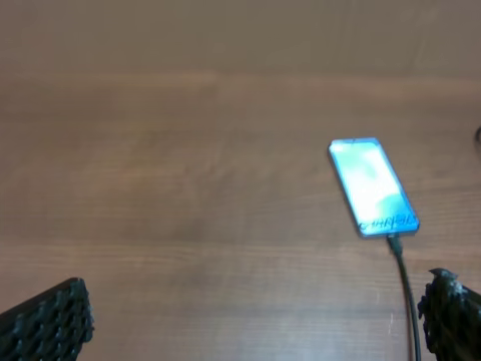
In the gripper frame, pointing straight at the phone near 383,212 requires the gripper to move down.
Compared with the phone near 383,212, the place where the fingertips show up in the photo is lower.
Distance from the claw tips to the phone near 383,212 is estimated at 0.35 meters.
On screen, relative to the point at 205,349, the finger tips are higher.
